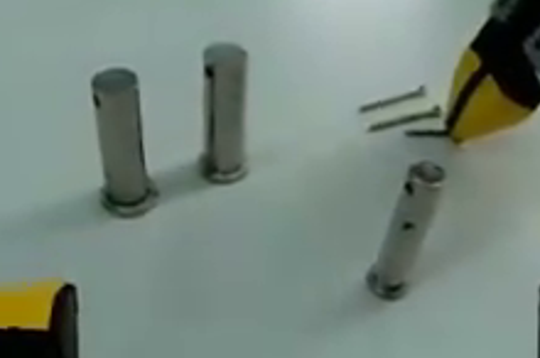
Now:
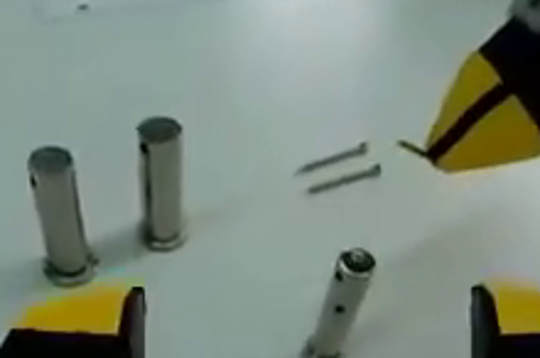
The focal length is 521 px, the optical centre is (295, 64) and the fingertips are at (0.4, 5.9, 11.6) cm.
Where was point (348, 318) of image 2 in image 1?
[417, 238]
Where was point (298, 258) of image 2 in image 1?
[358, 194]
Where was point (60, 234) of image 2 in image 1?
[120, 161]
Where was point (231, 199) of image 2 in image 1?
[292, 136]
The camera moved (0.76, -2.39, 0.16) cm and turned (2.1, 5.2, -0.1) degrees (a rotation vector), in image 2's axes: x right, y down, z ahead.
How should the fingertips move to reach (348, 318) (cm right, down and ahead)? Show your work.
Same point in image 1: (417, 238)
Lens distortion: too large to triangulate
Depth: about 17.6 cm
Right of the camera: about 2.0 cm
Down from the camera: about 9.4 cm
From the fingertips = (right, down, depth) - fingertips = (2.0, 9.4, 17.6) - (0.4, 5.9, 11.6) = (1.6, 3.5, 6.0) cm
Between the fingers? no
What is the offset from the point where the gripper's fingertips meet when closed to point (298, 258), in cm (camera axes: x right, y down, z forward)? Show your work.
Same point in image 1: (358, 194)
Lens distortion: too large to triangulate
Depth: about 24.5 cm
Right of the camera: about 0.1 cm
Down from the camera: about 9.6 cm
From the fingertips = (right, down, depth) - fingertips = (0.1, 9.6, 24.5) - (0.4, 5.9, 11.6) = (-0.3, 3.7, 12.9) cm
Between the fingers? no
